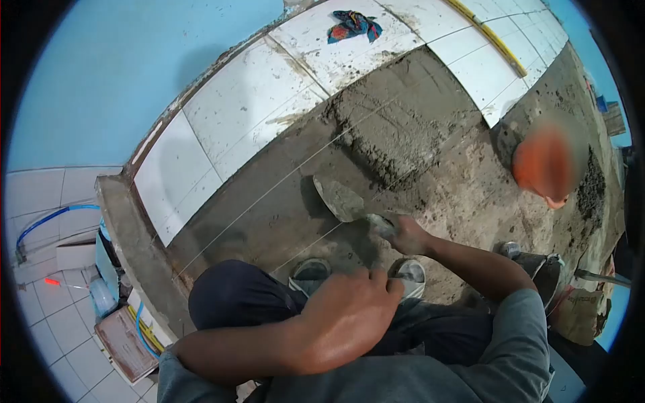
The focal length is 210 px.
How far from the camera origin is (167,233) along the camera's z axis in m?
0.604

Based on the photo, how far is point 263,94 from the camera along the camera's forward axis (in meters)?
0.530

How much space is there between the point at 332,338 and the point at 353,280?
68 mm

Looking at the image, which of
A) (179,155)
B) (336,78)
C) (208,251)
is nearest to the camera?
(336,78)

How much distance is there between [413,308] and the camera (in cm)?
47.6

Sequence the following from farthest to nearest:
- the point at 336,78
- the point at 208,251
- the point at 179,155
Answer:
1. the point at 208,251
2. the point at 179,155
3. the point at 336,78

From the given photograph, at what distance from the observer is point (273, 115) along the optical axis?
1.745 feet

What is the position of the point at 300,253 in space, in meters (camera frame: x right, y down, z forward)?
(-0.070, 0.149, 0.609)

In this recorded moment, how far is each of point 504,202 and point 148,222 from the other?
1.405 metres

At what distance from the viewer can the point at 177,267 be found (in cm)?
66.8

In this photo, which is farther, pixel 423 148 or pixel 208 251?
pixel 208 251

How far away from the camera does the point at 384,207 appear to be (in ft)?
1.909

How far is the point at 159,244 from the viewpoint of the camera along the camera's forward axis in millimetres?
666

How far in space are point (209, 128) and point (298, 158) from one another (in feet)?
1.004

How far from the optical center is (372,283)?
0.207 metres

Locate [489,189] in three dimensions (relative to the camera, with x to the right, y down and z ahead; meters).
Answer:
(0.564, -0.048, 0.539)

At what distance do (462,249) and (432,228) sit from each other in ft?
0.838

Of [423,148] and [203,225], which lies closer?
[423,148]

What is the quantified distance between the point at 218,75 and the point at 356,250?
734 millimetres

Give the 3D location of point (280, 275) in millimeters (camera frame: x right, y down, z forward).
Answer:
(-137, 228, 622)

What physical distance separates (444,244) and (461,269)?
63 millimetres

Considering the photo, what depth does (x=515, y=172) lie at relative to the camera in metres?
0.511
